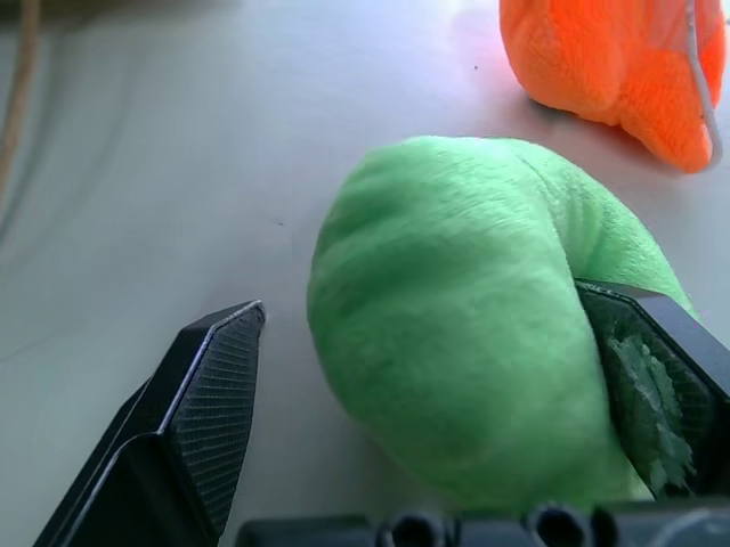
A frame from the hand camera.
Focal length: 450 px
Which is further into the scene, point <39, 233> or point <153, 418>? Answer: My answer is point <39, 233>.
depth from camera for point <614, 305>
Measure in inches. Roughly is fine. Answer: It's about 3 in away.
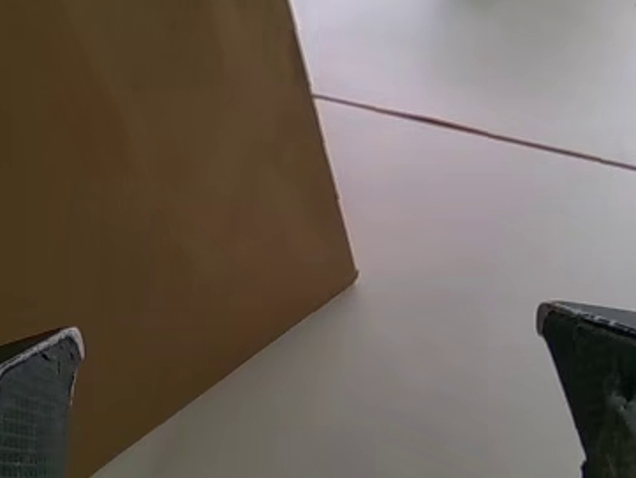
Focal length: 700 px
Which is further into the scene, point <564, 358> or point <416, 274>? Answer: My answer is point <416, 274>.
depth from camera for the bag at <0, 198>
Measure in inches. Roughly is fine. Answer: It's about 6 in away.
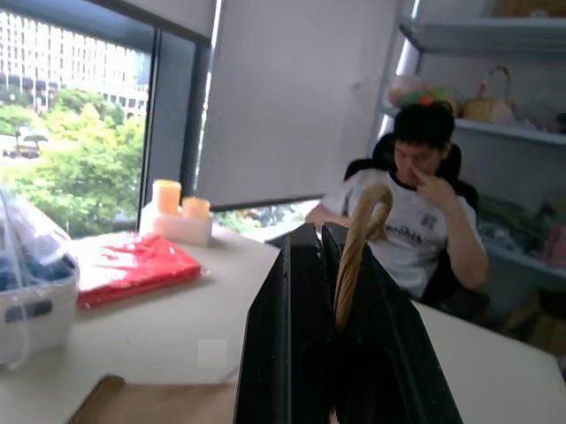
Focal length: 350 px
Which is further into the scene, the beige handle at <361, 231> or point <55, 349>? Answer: My answer is point <55, 349>.
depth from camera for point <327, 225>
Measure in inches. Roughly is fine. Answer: It's about 4 in away.
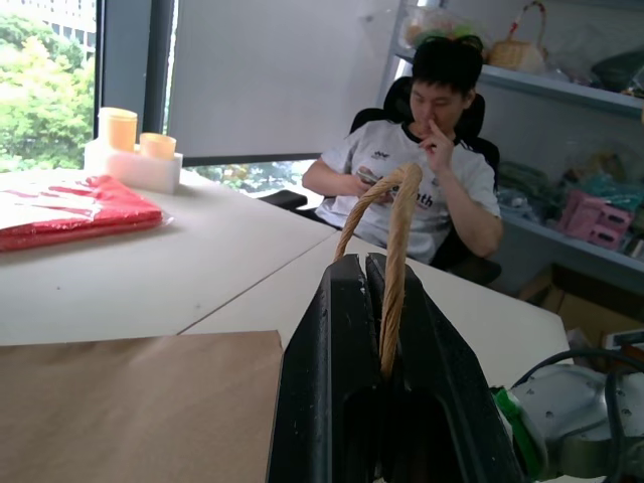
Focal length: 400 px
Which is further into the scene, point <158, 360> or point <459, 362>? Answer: My answer is point <158, 360>.
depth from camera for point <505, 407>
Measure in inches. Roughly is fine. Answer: It's about 11 in away.
